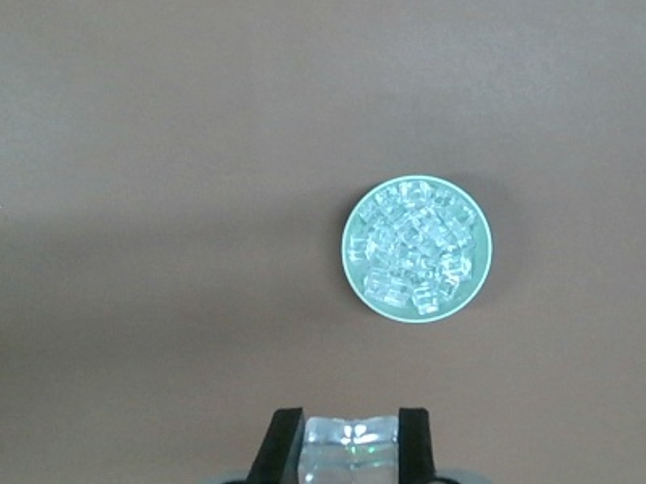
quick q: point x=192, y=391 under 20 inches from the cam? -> no
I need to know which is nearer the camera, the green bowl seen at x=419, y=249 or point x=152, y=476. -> the green bowl seen at x=419, y=249
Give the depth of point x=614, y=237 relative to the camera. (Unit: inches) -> approximately 23.0 inches
